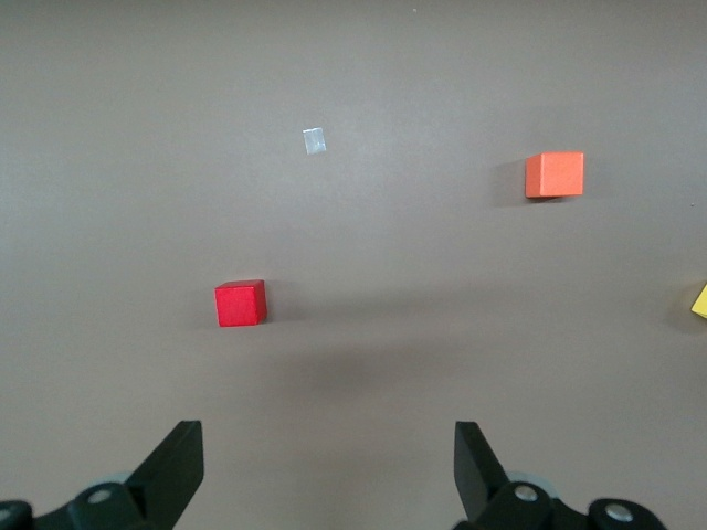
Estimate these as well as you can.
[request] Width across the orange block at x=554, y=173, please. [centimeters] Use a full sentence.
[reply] The estimated width of the orange block at x=554, y=173 is 6.2 cm.
